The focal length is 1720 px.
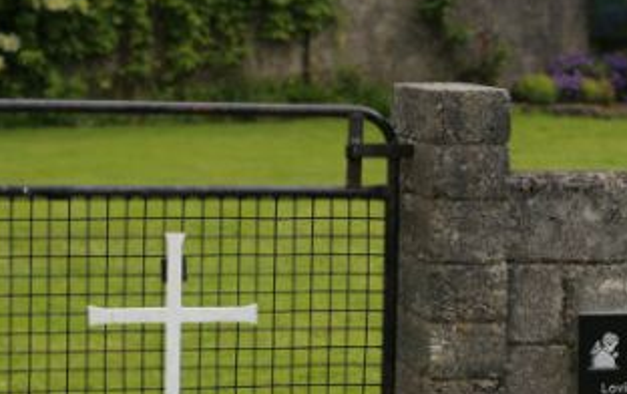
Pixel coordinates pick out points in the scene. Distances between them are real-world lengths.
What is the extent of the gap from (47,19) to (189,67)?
208cm

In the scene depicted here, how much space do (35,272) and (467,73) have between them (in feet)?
49.2

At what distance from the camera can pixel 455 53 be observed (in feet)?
82.3

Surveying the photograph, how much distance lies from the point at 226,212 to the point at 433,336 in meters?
7.30

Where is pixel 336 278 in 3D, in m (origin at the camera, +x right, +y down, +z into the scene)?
(0.15, 0.51, 10.79)

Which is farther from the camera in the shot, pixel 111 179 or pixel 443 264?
pixel 111 179

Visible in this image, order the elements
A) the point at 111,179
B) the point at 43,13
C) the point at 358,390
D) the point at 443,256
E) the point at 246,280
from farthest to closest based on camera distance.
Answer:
the point at 43,13, the point at 111,179, the point at 246,280, the point at 358,390, the point at 443,256

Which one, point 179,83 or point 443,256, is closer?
point 443,256

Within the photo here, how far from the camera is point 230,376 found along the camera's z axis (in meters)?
8.41

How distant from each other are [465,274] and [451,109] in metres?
0.58

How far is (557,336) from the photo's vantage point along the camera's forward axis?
6252 millimetres

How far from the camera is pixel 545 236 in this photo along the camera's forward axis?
6.19 meters

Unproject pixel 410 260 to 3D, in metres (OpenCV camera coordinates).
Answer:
(0.35, 0.23, 6.23)

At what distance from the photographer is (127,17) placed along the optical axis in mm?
23574

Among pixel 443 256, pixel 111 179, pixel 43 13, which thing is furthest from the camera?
pixel 43 13

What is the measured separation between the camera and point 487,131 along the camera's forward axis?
601 centimetres

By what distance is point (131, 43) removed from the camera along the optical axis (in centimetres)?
2364

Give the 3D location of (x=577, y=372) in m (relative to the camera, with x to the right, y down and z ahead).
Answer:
(0.96, 0.64, 6.20)

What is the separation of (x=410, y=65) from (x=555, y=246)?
19.0 metres

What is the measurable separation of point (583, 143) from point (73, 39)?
7341mm

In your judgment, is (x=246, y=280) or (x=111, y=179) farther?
(x=111, y=179)

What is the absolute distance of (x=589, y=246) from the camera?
623 cm

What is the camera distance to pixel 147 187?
6096 mm
